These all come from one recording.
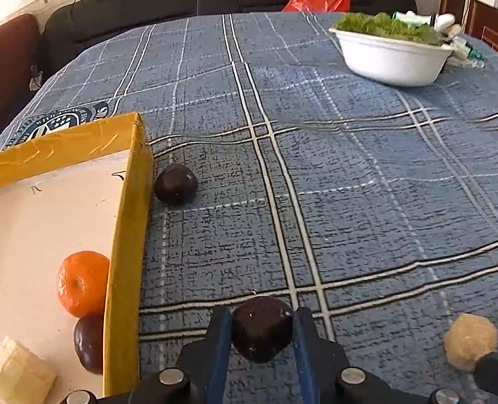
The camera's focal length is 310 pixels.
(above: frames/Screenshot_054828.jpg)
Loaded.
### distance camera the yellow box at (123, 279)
13.5 centimeters

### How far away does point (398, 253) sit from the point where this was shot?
16.7 centimeters

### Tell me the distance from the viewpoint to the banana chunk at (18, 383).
9.9 centimeters

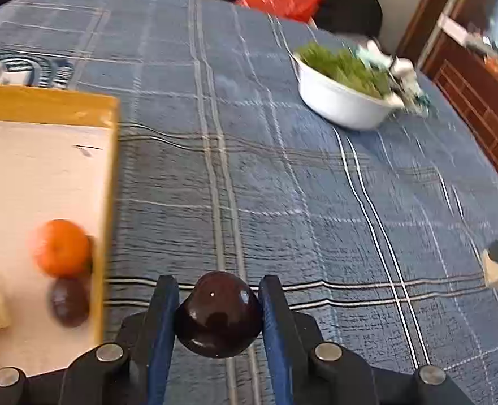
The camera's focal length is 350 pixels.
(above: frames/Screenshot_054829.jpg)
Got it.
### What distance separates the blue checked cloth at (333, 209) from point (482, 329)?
20.3 centimeters

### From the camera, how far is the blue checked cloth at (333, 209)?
31.9 centimeters

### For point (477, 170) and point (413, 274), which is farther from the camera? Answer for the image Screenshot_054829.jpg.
point (477, 170)

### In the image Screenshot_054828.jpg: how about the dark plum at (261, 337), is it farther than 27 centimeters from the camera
no

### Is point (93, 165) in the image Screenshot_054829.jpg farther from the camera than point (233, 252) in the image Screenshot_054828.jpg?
yes

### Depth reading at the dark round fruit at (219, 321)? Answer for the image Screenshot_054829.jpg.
10.1 centimeters

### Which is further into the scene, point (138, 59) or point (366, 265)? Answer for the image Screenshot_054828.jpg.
point (138, 59)

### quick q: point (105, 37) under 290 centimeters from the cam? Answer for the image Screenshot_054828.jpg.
yes

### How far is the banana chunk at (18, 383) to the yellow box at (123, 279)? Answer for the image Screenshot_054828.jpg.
8.0 centimeters

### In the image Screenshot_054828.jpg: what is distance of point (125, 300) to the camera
13.2 centimeters

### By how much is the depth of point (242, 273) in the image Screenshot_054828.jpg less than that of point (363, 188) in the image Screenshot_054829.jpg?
18.7 centimeters

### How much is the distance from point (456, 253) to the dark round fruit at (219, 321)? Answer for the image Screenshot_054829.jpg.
34.0 centimeters

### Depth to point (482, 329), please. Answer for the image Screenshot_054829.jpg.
27.5 centimeters

